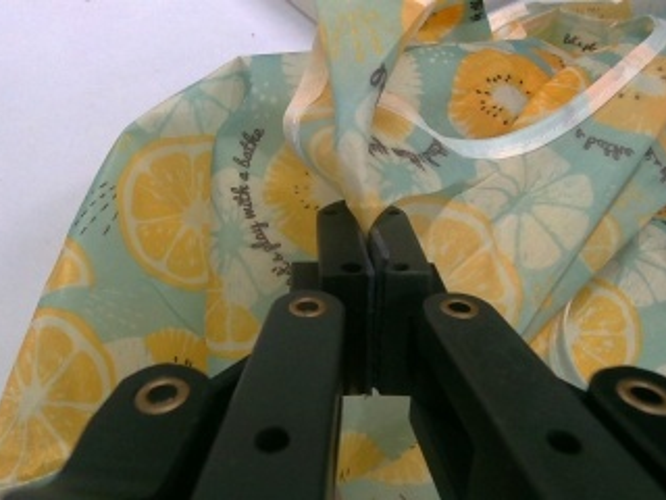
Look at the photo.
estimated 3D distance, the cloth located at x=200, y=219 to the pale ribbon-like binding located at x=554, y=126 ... 122 mm
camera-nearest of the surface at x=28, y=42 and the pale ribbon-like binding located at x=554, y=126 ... the pale ribbon-like binding located at x=554, y=126
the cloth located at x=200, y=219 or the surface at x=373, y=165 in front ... the surface at x=373, y=165
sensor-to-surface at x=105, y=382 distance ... 128 mm
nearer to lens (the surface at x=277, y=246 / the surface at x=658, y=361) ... the surface at x=277, y=246
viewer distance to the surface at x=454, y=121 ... 152 mm
